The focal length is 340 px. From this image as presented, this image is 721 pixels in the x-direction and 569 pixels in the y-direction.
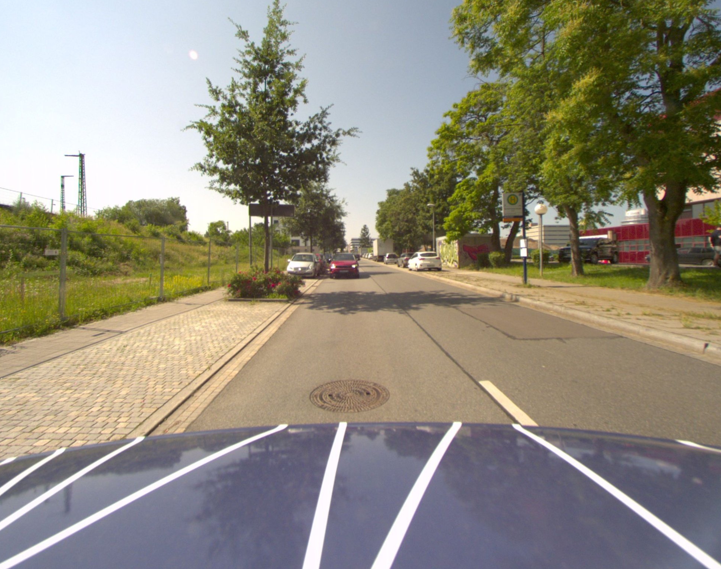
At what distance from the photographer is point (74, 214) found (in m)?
31.8

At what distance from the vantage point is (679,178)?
786 centimetres

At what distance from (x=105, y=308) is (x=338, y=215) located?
1908 centimetres

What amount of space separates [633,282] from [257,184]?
1373cm

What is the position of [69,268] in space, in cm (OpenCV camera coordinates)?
(-1583, -87, 1748)

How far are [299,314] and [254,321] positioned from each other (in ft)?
4.88

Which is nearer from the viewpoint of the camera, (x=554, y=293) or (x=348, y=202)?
(x=554, y=293)

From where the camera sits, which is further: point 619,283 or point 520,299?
point 619,283

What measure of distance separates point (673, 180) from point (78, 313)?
14.0 meters

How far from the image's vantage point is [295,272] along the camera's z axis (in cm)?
2034

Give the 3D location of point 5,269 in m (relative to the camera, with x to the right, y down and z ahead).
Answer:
(-15.55, -0.64, 13.92)

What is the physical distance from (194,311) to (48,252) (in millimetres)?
15545

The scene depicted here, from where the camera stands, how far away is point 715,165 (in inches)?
356

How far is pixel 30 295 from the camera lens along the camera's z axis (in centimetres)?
796

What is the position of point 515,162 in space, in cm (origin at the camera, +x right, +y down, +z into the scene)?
(688, -547, 1502)

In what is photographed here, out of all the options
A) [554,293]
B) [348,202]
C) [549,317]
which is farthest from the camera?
[348,202]

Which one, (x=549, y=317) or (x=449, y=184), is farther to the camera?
(x=449, y=184)

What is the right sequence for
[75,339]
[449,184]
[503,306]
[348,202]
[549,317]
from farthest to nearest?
[449,184] → [348,202] → [503,306] → [549,317] → [75,339]

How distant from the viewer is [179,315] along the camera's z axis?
8851 millimetres

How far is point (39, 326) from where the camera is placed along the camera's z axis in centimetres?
609

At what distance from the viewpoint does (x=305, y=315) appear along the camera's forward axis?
9.24 m

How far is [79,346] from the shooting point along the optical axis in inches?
231

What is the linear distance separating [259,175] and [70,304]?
20.6 feet
